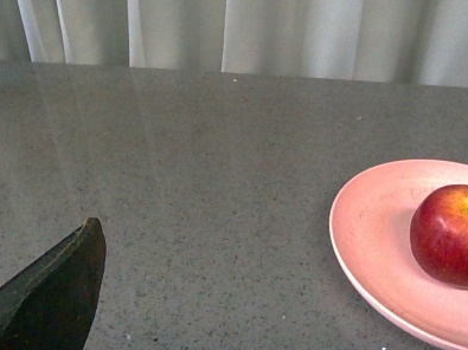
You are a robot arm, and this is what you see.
Ignoring sideways offset, the plate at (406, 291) is ahead of the fingertips along the gripper's pointing direction by 190 millimeters.
Ignoring sideways offset, the apple is ahead of the fingertips along the gripper's pointing direction by 200 millimeters.
With the gripper as reference, the plate sits to the right.
